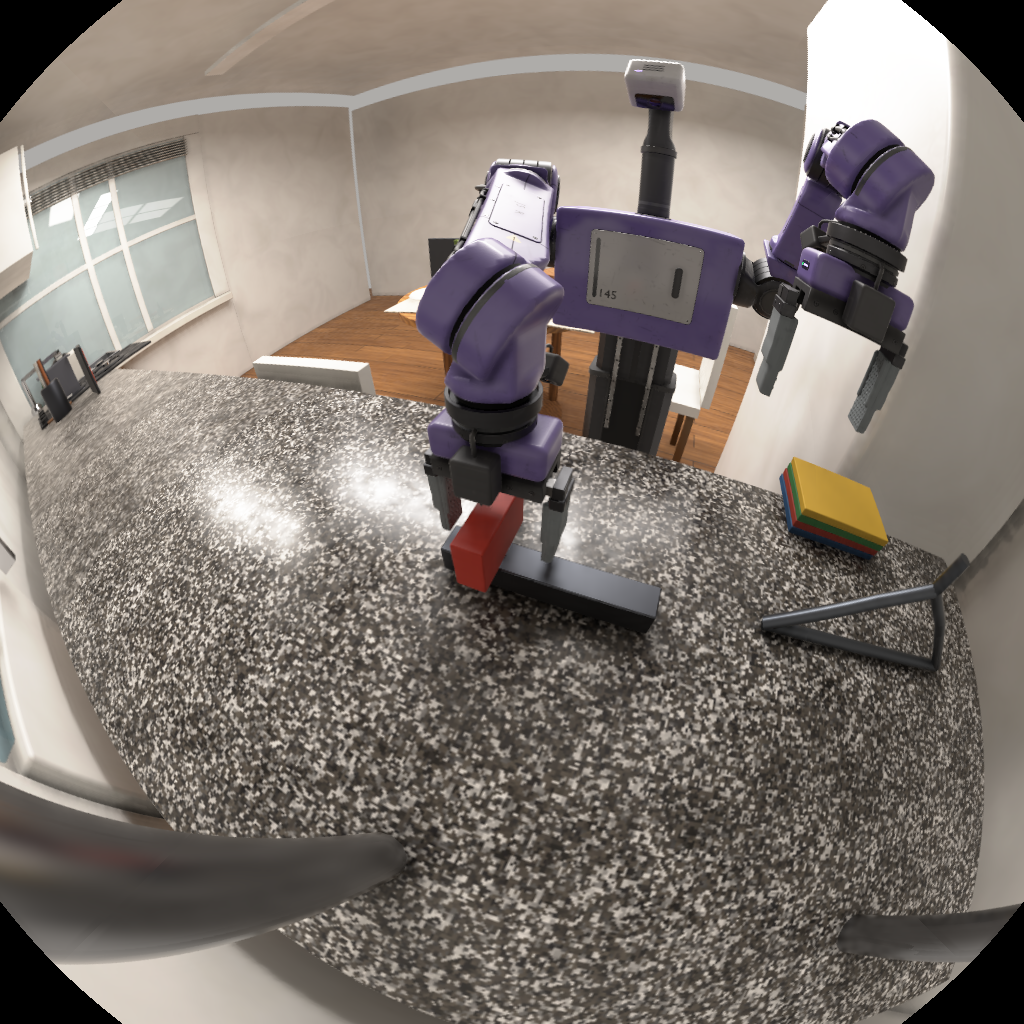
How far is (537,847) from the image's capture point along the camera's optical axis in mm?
221

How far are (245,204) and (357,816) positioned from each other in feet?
14.206

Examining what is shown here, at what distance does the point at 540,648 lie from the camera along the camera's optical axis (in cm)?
34.5

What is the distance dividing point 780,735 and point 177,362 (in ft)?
13.139

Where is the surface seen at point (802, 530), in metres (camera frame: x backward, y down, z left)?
(-0.423, 0.025, -0.394)

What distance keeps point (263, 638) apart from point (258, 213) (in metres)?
4.182

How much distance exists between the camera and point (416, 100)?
2.387m

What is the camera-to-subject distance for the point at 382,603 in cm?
37.7

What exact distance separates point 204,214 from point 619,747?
415.7cm

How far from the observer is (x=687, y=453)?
2.044 metres

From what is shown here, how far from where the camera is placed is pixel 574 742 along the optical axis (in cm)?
28.3

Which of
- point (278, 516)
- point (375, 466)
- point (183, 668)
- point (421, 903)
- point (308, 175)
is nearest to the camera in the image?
point (421, 903)

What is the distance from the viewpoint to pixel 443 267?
18.0 centimetres

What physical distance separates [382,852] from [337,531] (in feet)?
1.173

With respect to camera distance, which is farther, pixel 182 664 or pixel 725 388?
pixel 725 388

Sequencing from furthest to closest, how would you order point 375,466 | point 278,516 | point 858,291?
1. point 375,466
2. point 278,516
3. point 858,291

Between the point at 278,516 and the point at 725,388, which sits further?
the point at 725,388

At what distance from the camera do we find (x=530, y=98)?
7.176 feet

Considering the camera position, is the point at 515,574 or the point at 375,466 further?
the point at 375,466

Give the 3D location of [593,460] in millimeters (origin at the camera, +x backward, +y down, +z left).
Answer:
(-531, -72, -114)

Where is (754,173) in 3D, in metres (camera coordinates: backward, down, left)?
(-2.017, -3.023, -2.166)

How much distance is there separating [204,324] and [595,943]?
4.089m

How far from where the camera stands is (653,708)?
30.0 centimetres
